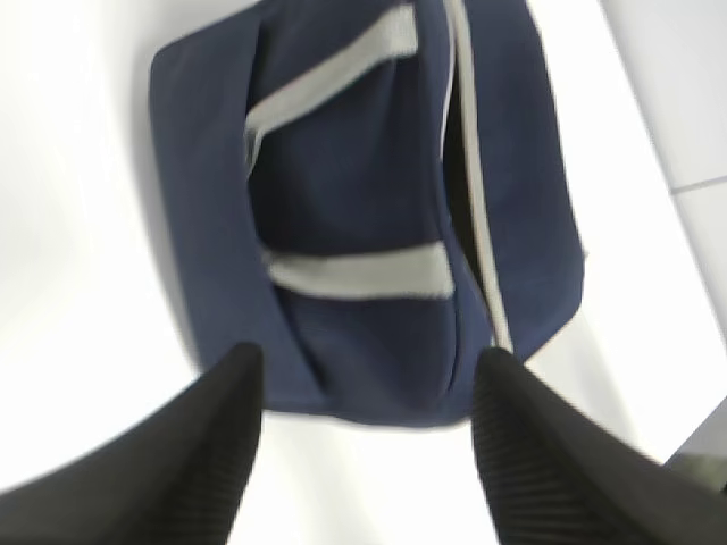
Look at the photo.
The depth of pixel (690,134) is 729 mm.
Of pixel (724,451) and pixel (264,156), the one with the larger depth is pixel (724,451).
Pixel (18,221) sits 333 mm from the camera.
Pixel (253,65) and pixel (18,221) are 174 mm apart.
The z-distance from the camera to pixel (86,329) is 342 mm.
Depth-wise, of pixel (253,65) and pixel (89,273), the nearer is pixel (253,65).
